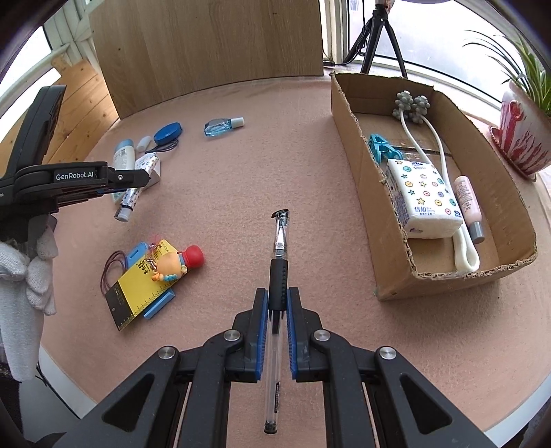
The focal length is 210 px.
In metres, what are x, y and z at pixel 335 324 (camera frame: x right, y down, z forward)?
(0.043, 0.062, 0.140)

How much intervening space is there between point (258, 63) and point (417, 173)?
1.233 ft

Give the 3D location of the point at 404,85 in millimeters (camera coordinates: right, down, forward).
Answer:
(173, -205, 189)

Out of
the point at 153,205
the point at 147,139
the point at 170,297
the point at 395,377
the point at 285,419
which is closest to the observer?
the point at 395,377

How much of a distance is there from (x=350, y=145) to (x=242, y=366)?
0.19 metres

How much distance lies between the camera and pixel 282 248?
132 mm

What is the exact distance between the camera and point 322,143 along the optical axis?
224 millimetres

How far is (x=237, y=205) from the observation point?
0.651 ft

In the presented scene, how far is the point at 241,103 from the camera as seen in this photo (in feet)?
0.97

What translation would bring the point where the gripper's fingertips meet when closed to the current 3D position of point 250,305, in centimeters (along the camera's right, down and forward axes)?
(-2.0, 1.4, 2.5)

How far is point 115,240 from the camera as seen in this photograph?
0.20 m

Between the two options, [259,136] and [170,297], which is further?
[259,136]

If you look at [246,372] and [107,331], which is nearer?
[246,372]

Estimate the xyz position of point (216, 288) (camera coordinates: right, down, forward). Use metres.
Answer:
(-0.049, 0.041, 0.164)

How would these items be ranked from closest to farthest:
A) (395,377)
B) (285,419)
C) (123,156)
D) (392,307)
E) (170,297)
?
(395,377), (285,419), (392,307), (170,297), (123,156)

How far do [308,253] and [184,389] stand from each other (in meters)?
0.13

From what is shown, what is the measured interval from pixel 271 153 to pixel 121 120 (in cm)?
51.6

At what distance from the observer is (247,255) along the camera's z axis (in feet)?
0.57

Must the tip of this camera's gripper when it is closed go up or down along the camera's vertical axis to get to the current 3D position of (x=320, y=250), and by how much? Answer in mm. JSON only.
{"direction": "up", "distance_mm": 27}

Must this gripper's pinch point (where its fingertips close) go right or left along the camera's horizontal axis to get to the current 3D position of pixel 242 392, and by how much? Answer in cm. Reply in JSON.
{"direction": "left", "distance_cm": 2.6}

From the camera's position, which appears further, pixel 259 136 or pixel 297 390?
pixel 259 136

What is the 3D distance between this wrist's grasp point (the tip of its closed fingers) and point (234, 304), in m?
0.05

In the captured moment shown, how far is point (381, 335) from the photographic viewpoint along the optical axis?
0.13 metres

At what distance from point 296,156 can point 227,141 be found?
98mm

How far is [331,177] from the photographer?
0.20 meters

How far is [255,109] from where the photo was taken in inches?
11.01

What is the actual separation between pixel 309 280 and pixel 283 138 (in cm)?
17.3
